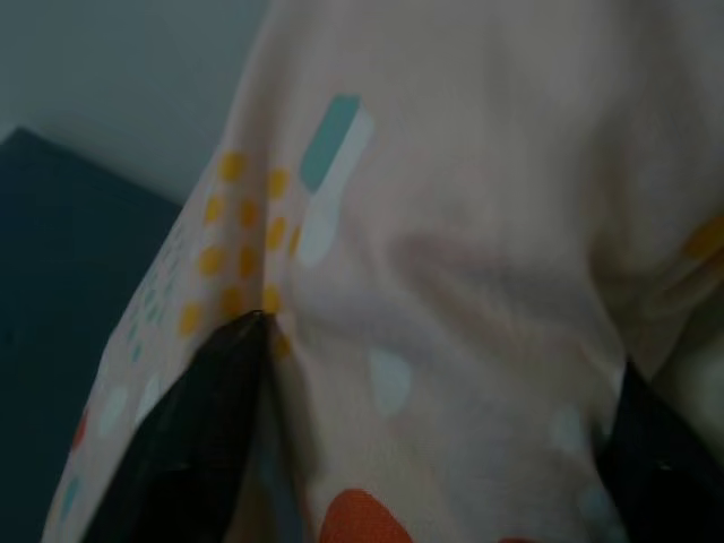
Estimate the distance between the camera and pixel (614, 370).
=> Roughly 7.5cm
Pixel (614, 370) to pixel (232, 171), how far?
=> Roughly 10.2cm
pixel (506, 136) vs pixel (232, 171), which is further away
=> Pixel (232, 171)
Depth of pixel (559, 487) from the viewer?
=> Roughly 6.8cm
Less than 10cm from the camera: is that where pixel (641, 146) is? Write 1 for yes and 0 for no.
=> 1
Pixel (408, 411) — depth?
=> Roughly 8.5cm
How far is pixel (344, 264) from me, looking through this camera?
=> Roughly 9.9cm
